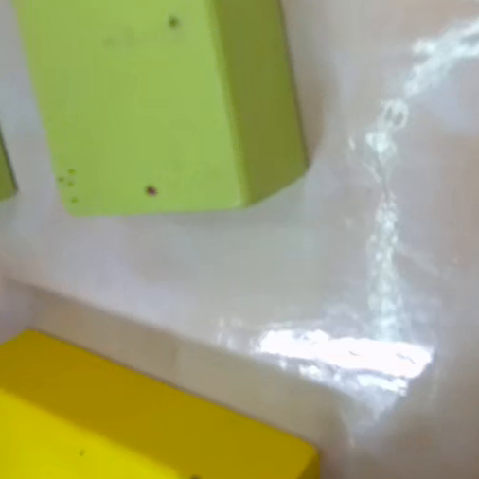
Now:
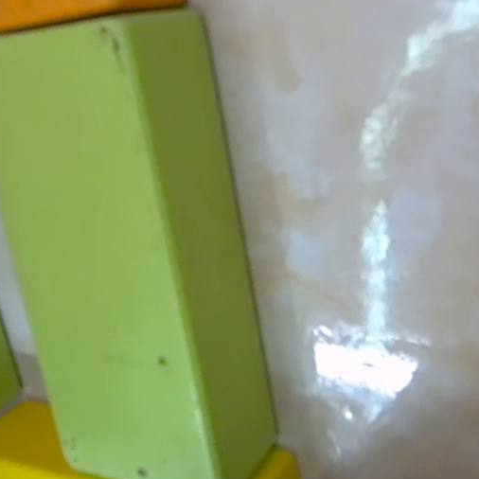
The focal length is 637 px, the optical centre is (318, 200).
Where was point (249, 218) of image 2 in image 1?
out of view
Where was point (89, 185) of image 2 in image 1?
out of view
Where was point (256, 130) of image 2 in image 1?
out of view
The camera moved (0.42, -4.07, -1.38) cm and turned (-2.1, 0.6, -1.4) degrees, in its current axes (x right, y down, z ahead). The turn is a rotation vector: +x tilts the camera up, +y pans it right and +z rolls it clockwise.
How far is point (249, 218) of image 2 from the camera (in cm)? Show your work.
In image 1: out of view, so can't triangulate
Estimated depth: about 9.0 cm
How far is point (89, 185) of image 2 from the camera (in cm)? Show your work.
In image 1: out of view, so can't triangulate
Estimated depth: about 7.9 cm
